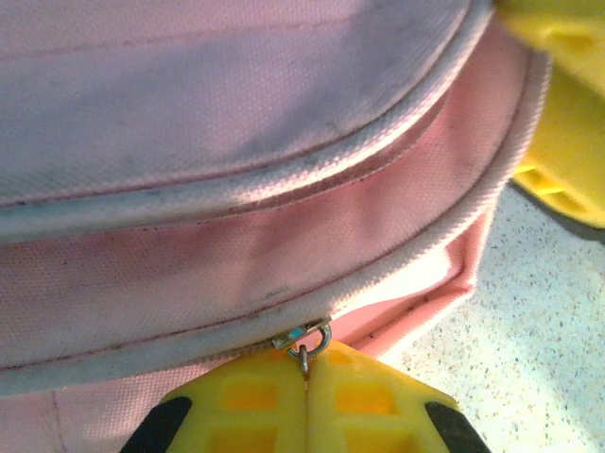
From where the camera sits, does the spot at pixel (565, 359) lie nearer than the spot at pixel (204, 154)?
No.
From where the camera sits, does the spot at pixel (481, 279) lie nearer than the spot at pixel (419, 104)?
No.
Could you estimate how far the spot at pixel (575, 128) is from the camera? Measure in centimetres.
Approximately 9.0 centimetres.
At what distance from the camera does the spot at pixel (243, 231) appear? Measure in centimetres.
Approximately 8.1 centimetres.
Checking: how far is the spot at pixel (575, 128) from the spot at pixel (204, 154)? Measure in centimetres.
Approximately 8.9 centimetres.
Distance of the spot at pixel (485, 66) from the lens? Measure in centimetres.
Approximately 8.8 centimetres.
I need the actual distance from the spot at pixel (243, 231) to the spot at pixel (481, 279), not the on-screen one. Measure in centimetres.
Approximately 19.9 centimetres.
